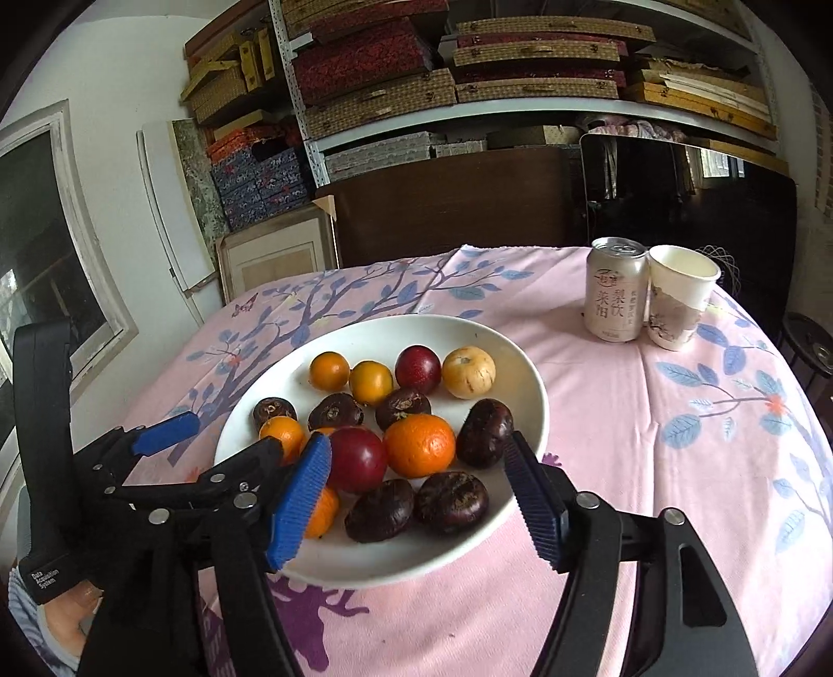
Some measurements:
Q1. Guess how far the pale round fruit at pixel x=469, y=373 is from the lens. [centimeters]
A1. The camera is 23.0 cm from the pale round fruit at pixel x=469, y=373.

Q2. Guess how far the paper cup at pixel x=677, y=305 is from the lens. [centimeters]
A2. The camera is 20.8 cm from the paper cup at pixel x=677, y=305.

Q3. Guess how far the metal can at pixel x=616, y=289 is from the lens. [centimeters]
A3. The camera is 23.8 cm from the metal can at pixel x=616, y=289.

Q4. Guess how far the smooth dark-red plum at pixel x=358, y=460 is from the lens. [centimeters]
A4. The camera is 16.5 cm from the smooth dark-red plum at pixel x=358, y=460.

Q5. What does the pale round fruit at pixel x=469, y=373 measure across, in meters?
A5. My estimate is 0.041 m.

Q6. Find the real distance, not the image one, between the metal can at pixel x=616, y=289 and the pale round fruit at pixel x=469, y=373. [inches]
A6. Straight line: 6.0 in.

